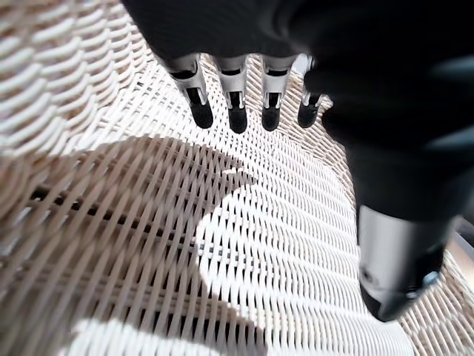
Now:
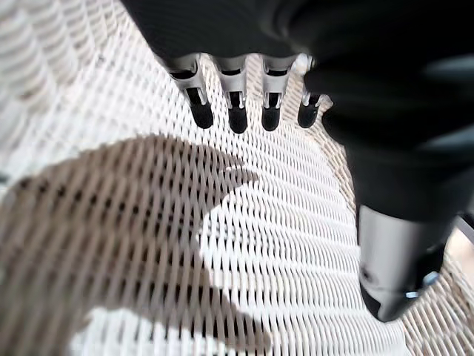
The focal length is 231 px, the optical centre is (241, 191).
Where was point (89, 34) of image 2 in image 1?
[131, 61]
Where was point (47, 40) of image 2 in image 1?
[94, 64]
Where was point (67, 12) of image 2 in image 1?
[115, 40]
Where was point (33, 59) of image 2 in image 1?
[81, 81]
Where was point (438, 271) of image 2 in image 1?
on the gripper
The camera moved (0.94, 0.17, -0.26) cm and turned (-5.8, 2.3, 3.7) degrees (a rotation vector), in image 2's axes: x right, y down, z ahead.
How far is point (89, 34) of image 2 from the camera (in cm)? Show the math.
In image 1: (131, 61)
Lens distortion: small
With the camera's turn undone = (131, 61) rotated by (5.8, -2.3, -3.7) degrees = (102, 33)
Parallax in x = 102 - 89 = 13 px
Pixels from centre = 102 - 241 = -139 px
Depth = (focal length * move right - pixels from centre * move ahead) / parallax = (231 * 0.94 - (-139) * (-0.26)) / 13 = (217.14 - 36.14) / 13 = 181 / 13 = 13.9 cm
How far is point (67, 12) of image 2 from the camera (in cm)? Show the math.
In image 1: (115, 40)
Lens distortion: small
With the camera's turn undone = (115, 40) rotated by (5.8, -2.3, -3.7) degrees = (81, 10)
Parallax in x = 81 - 67 = 14 px
Pixels from centre = 81 - 241 = -160 px
Depth = (focal length * move right - pixels from centre * move ahead) / parallax = (231 * 0.94 - (-160) * (-0.26)) / 14 = (217.14 - 41.6) / 14 = 175.54 / 14 = 12.5 cm
